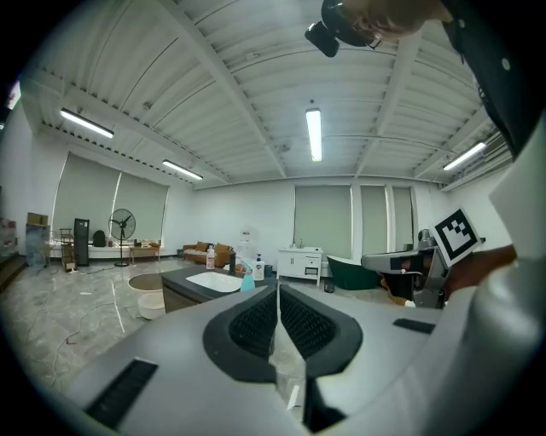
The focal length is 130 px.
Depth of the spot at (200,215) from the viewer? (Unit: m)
approx. 4.38 metres
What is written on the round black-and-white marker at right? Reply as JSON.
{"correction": "The black-and-white marker is square, not round, and it shows a blocky pattern rather than writing."}
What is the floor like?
The floor is shiny, grey and marble-patterned.
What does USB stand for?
Universal Serial Bus
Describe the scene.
A wide fisheye view shows a spacious room with white walls, a ribbed white ceiling and long bright lights. A grey gripper with black pads fills the foreground, with a counter holding a sink and some bottles beyond it. Farther back are a standing fan, a brown sofa, a white cabinet and tall windows covered by pale shades.
